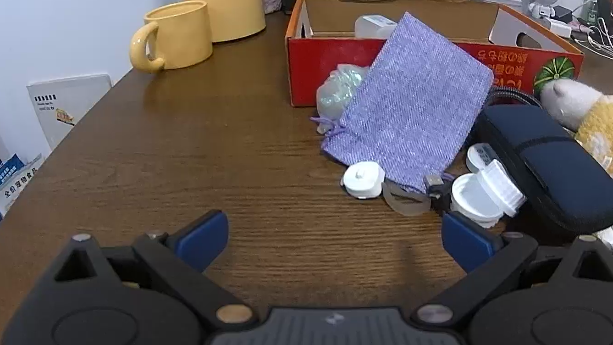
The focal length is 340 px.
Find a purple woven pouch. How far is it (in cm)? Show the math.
Pixel: (415, 107)
Endpoints: (363, 80), (462, 143)
Apparent size = √((462 - 363)² + (143 - 80)²) = 117 px
Real size ≈ 9.5 cm
Depth = focal length · real size / apparent size = 340 · 9.5 / 117 = 27.6 cm
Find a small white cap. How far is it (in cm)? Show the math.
Pixel: (364, 178)
Endpoints: (341, 180), (383, 180)
Apparent size = 383 - 341 = 42 px
Real size ≈ 2.9 cm
Depth = focal length · real size / apparent size = 340 · 2.9 / 42 = 23.5 cm
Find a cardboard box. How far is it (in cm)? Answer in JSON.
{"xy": [519, 49], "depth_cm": 30.0}
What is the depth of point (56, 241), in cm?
18.1
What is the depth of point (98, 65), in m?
0.804
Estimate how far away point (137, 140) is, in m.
0.289
